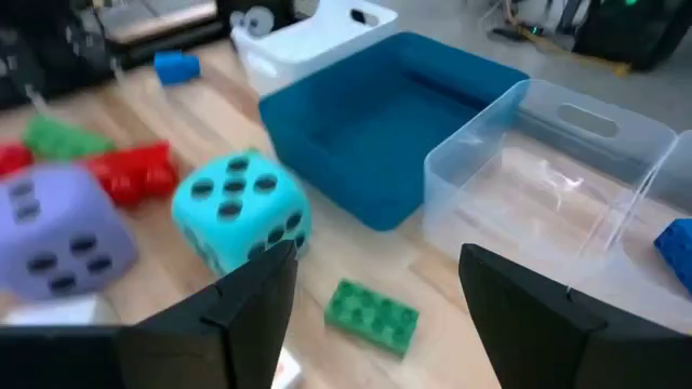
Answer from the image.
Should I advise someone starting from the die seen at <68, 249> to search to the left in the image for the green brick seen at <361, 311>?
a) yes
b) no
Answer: b
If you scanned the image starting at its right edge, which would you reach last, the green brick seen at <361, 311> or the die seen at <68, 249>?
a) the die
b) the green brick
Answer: a
